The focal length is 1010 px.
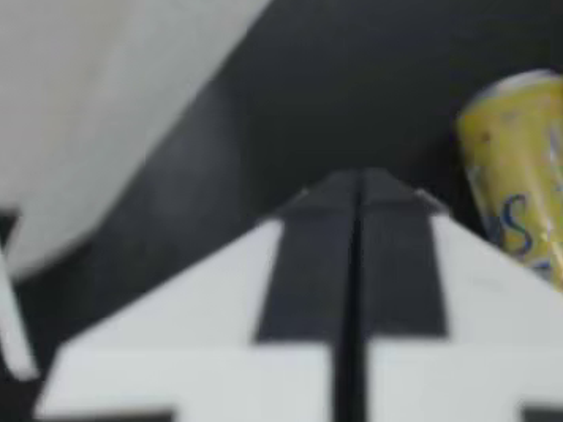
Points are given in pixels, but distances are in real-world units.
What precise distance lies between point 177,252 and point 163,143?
0.053m

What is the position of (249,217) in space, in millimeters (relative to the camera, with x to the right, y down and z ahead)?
(-15, 3, 477)

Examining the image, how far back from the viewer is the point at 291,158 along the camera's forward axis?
0.496 m

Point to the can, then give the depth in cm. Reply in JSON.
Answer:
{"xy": [562, 192], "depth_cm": 47.9}

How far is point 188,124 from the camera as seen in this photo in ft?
1.577

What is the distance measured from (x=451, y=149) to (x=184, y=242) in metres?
0.162

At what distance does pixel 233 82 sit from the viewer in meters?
0.498

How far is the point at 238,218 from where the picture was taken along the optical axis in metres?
0.474

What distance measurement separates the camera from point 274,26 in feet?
1.698

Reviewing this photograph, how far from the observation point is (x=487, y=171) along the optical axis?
1.641ft

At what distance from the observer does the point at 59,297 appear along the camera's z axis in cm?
42.9

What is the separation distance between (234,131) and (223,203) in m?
0.038

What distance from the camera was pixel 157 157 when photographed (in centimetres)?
46.9

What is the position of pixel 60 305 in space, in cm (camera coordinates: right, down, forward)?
(-9.2, 4.0, 42.8)
